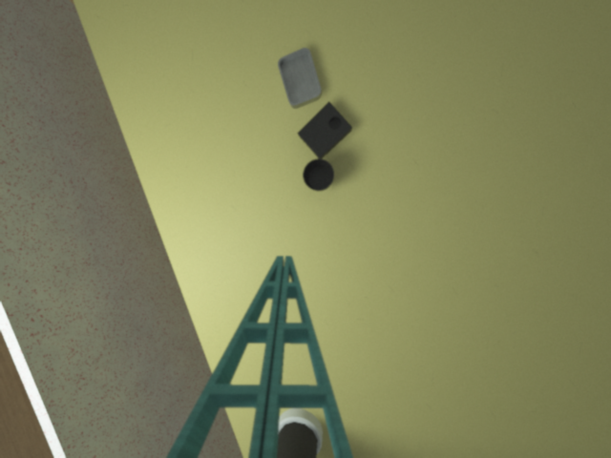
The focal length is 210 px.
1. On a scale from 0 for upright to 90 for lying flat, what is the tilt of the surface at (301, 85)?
90°
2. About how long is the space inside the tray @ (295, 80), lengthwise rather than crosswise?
7.1 centimeters
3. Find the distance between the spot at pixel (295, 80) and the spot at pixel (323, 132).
10.1 centimeters
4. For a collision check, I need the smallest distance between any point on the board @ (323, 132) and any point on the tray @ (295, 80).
2.0 centimeters
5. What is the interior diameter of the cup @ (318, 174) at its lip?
4.5 centimeters
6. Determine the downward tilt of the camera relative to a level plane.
80°
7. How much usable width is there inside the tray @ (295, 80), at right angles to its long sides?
4.9 centimeters
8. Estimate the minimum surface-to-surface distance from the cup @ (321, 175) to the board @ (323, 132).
0.7 centimeters
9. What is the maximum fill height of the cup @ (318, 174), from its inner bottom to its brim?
4.0 centimeters
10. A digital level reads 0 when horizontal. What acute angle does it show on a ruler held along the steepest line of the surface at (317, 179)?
0°
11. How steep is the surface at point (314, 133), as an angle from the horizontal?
0°
